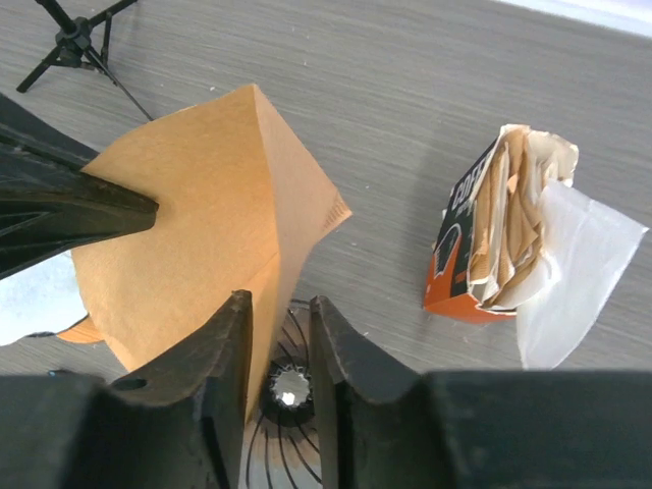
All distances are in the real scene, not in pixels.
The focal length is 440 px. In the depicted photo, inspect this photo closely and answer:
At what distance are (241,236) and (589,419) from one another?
12.4 centimetres

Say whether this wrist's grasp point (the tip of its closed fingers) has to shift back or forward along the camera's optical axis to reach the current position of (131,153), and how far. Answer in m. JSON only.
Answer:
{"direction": "back", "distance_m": 0.026}

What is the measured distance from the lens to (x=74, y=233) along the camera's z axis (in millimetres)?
134

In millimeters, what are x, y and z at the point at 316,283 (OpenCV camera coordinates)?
(-11, 40, 453)

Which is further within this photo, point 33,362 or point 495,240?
point 33,362

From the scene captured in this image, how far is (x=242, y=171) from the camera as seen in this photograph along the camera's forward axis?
13.2 centimetres

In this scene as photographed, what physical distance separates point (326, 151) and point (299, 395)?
276mm

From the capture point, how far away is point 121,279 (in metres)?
0.157

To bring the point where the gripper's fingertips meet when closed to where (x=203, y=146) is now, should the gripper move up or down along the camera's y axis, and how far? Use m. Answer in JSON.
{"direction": "up", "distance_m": 0.048}

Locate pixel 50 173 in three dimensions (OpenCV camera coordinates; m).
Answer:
(-0.073, -0.019, 0.110)

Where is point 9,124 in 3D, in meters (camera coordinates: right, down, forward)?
(-0.078, -0.030, 0.102)

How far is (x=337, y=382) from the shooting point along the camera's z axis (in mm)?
76

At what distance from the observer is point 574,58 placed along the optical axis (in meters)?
0.510

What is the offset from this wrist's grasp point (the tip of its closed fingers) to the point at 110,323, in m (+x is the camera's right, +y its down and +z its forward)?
(-0.065, 0.010, 0.011)

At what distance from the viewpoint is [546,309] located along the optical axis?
0.279 metres

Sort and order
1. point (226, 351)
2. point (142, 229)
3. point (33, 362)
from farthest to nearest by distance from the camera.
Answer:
point (33, 362) → point (142, 229) → point (226, 351)

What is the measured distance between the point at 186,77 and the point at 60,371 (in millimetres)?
356

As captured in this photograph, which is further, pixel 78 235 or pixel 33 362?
pixel 33 362

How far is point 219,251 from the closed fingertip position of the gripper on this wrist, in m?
0.027

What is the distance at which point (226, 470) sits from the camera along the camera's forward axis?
0.293 ft

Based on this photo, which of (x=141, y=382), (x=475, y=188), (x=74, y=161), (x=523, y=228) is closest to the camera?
(x=141, y=382)

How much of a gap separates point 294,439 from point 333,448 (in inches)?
8.42

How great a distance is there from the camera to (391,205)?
471 millimetres

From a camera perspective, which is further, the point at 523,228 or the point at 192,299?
the point at 523,228

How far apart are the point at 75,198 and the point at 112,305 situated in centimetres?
5.6

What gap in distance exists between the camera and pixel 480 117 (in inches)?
19.45

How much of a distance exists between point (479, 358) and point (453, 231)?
129 millimetres
